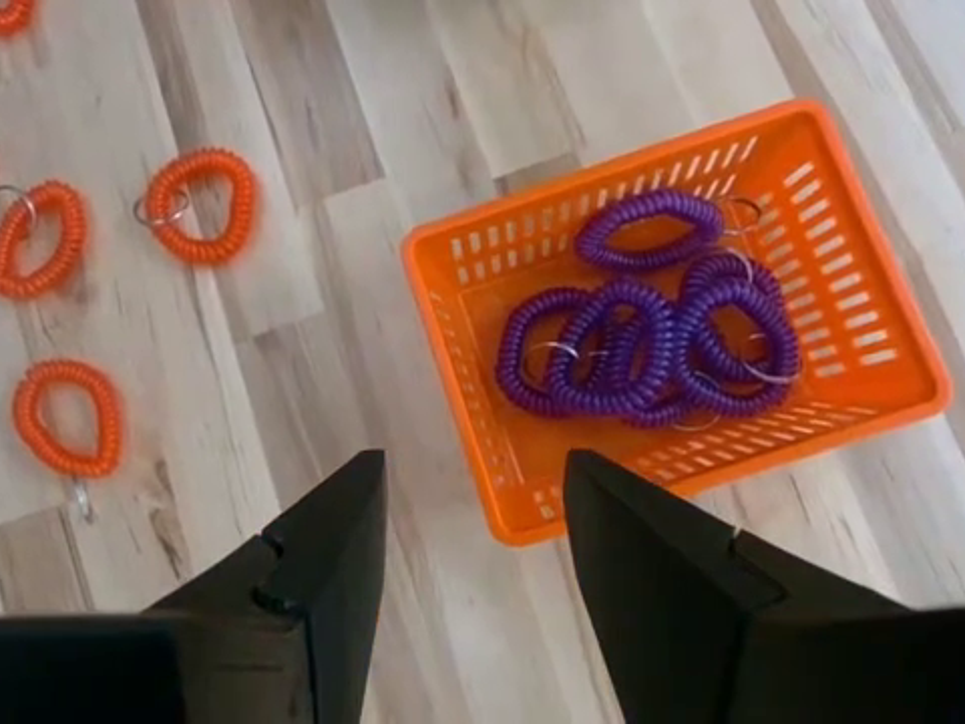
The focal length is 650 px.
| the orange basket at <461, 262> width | 6 in |
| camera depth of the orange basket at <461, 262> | 10 in |
